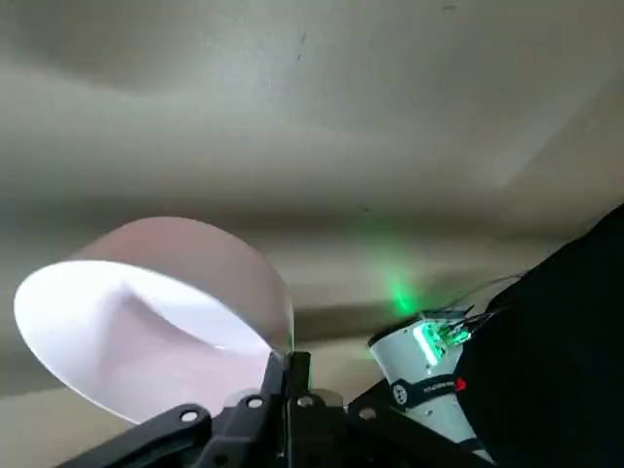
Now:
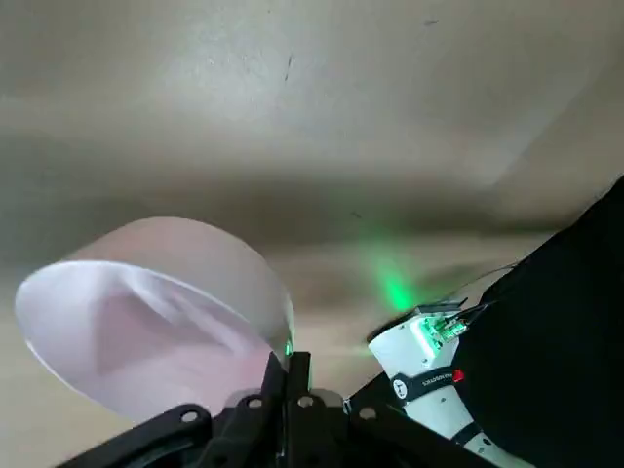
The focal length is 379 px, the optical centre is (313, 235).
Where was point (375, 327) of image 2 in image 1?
[378, 330]
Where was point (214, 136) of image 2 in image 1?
[220, 120]
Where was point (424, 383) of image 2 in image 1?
[425, 390]
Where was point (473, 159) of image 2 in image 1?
[486, 159]
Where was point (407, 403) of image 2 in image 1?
[406, 409]
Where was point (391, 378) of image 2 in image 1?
[392, 384]
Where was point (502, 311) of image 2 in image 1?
[508, 321]
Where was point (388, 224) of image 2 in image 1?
[396, 224]
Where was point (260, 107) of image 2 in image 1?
[269, 91]
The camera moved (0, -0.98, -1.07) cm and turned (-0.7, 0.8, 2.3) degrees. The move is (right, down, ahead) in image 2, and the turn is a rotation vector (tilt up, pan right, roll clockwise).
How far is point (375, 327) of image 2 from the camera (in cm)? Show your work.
In image 1: (378, 330)
Lens distortion: small
Corrected for the turn = (378, 330) rotated by (0.7, -0.8, -2.3) degrees = (376, 322)
Shift in y = 322 - 327 = -5 px, too small to triangulate
Depth by eye ~ 75.3 cm
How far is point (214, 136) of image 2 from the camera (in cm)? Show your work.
In image 1: (220, 120)
Lens distortion: small
Corrected for the turn = (220, 120) rotated by (0.7, -0.8, -2.3) degrees = (209, 118)
Shift in y = 118 - 136 = -18 px
Pixels from centre = 118 - 235 = -117 px
Depth = (focal length * move down - pixels from centre * move ahead) / shift = (379 * (-0.98) - (-117) * (-1.07)) / (-18) = (-371.42 - 125.19) / (-18) = -496.61 / (-18) = 27.6 cm
